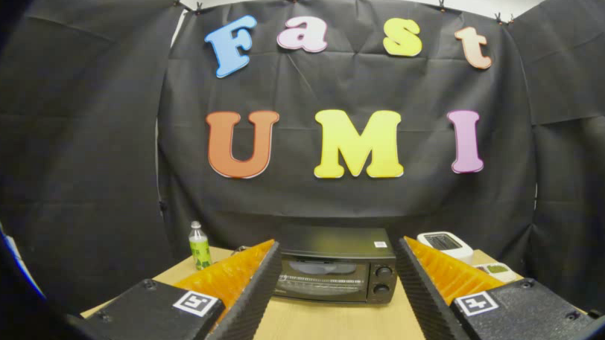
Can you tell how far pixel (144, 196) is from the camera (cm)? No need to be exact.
Somewhere near 90 centimeters.
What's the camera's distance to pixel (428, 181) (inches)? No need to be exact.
About 34 inches from the camera.
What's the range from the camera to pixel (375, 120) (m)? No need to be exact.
I'd say 0.95 meters.
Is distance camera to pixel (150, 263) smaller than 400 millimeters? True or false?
False
